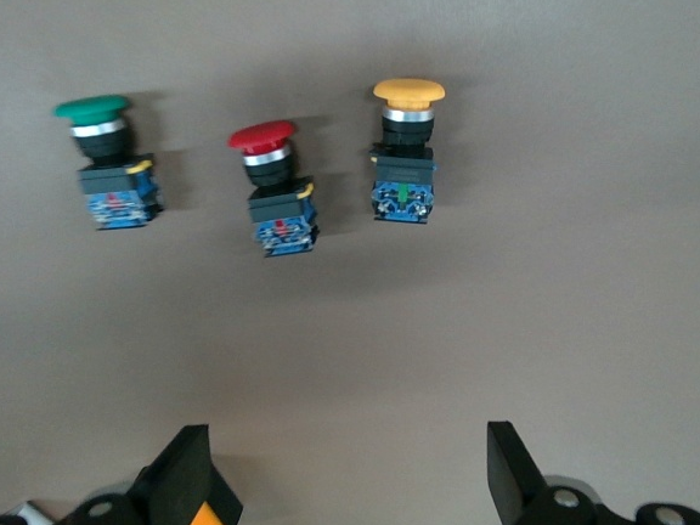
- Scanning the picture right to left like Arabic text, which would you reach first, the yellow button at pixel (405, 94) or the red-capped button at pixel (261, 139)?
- the yellow button
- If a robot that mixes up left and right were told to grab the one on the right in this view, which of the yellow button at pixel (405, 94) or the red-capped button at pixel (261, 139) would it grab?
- the red-capped button
